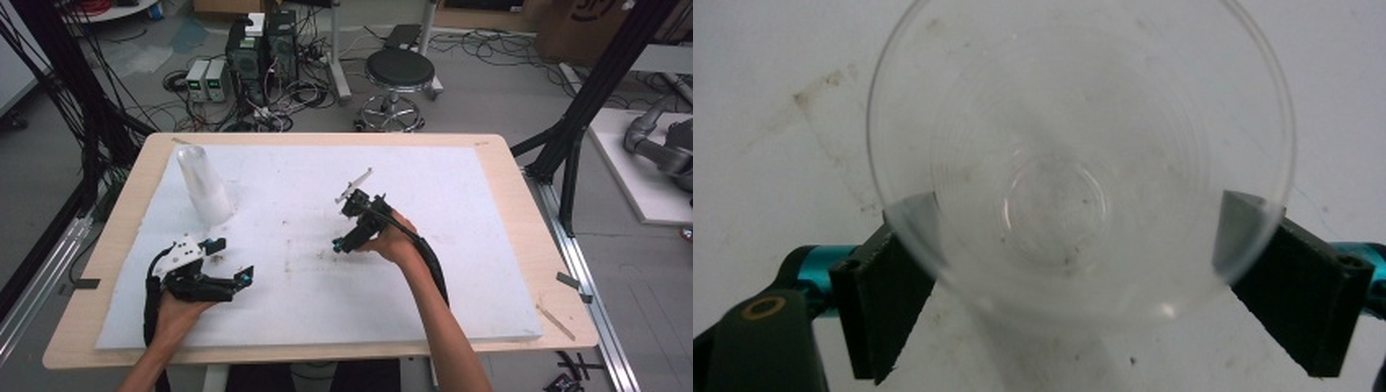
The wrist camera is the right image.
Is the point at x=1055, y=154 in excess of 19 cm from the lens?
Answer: No.
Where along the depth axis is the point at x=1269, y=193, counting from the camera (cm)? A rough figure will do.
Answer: The depth is 15 cm.
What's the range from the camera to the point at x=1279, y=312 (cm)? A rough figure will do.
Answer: I'd say 8 cm.
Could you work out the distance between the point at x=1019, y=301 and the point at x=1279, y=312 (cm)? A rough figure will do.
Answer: approx 9 cm
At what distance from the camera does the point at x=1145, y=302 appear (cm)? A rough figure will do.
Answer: Its depth is about 14 cm.
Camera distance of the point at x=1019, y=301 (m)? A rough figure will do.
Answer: 0.14 m.
